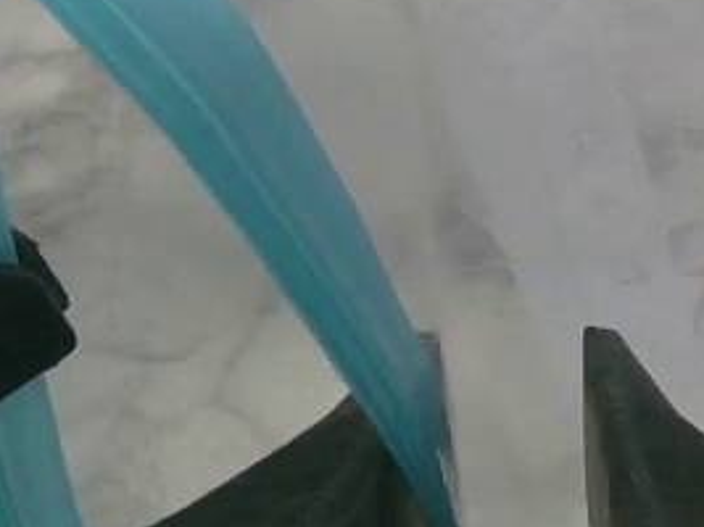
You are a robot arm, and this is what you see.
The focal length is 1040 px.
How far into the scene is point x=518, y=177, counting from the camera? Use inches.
~10.9 in

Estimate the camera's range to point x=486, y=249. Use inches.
~11.2 in

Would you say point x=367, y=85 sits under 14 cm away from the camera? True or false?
false

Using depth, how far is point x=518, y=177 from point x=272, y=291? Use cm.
~7.5 cm

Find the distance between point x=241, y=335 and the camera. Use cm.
~30.2 cm

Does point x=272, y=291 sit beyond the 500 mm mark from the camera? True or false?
false

